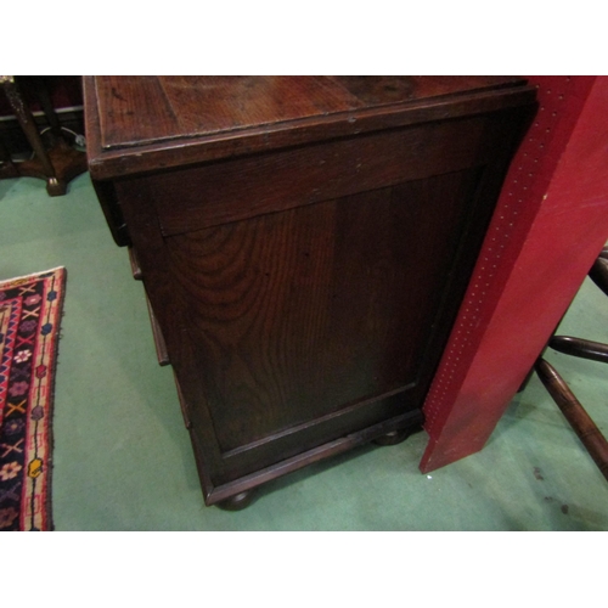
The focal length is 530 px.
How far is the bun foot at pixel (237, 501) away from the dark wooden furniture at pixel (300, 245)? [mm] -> 718
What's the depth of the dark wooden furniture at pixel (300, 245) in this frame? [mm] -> 840
